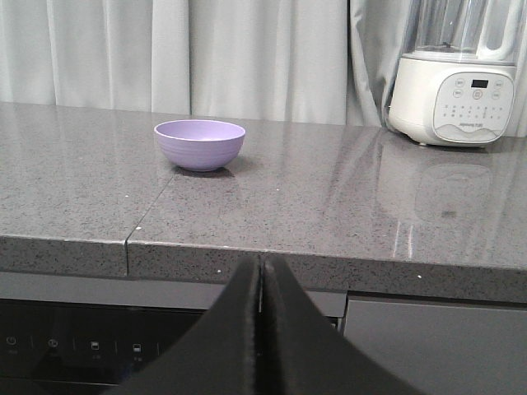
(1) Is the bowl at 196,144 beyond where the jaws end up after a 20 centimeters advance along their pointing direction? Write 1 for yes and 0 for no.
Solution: 1
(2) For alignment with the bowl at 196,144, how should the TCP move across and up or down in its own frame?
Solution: Move the gripper 8.5 centimeters to the left and 7.6 centimeters down.
